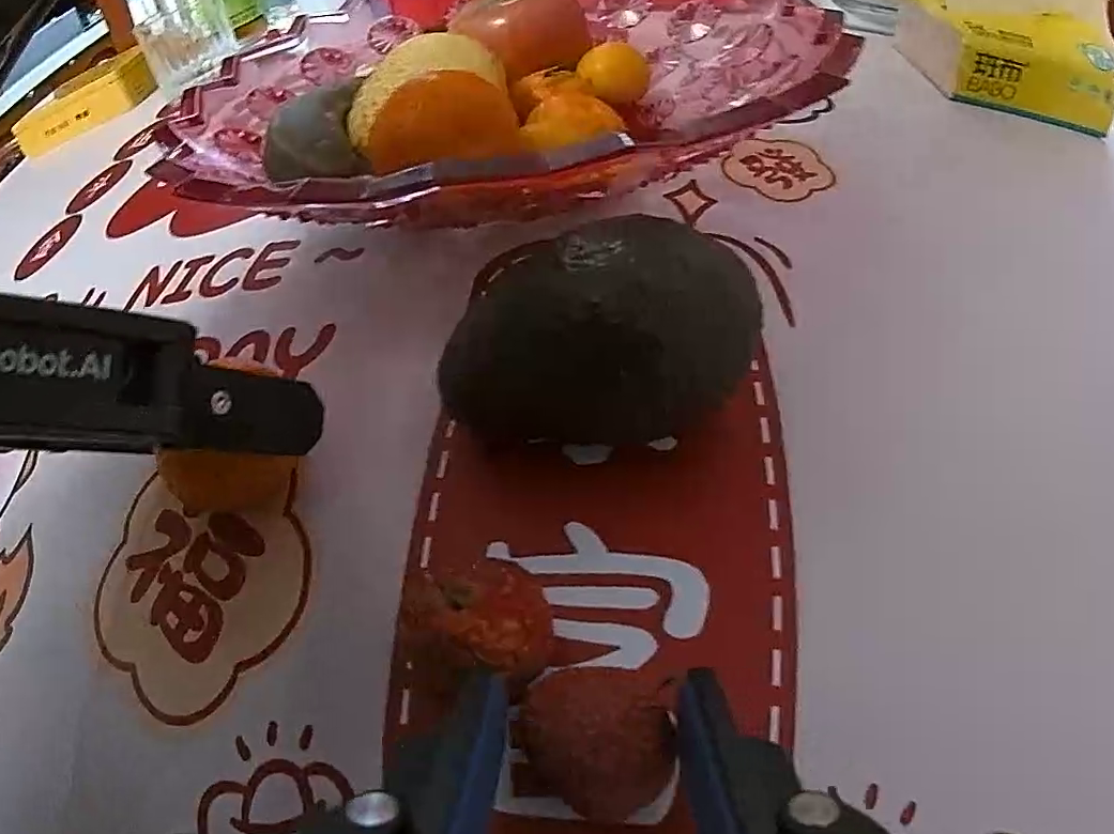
Zoomed in at the bottom of this image and scrolling up, which of the red lychee at pixel (603, 743) or the dark avocado at pixel (603, 336) comes into view first?
Answer: The red lychee.
Viewed upside down, would the dark avocado at pixel (603, 336) look lower in the photo than the red lychee at pixel (603, 743)?
Answer: Yes.
